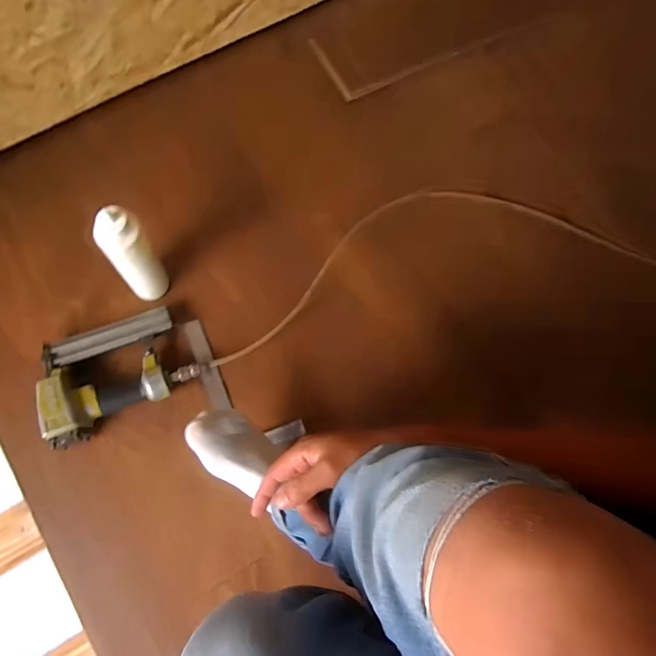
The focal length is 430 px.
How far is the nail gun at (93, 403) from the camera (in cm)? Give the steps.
Edges: (42, 440), (195, 364)
Physical size: about 27.1 cm
Size in pixels = sqrt((195 - 42)^2 + (440 - 364)^2) = 171 px
Depth = focal length * physical size / size in pixels = 430 * 27.1 / 171 = 68.1 cm
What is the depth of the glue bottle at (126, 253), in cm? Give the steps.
Edges: (102, 208), (159, 299)
Physical size: about 16.4 cm
Size in pixels = sqrt((159 - 102)^2 + (299 - 208)^2) = 107 px
Depth = focal length * physical size / size in pixels = 430 * 16.4 / 107 = 65.9 cm
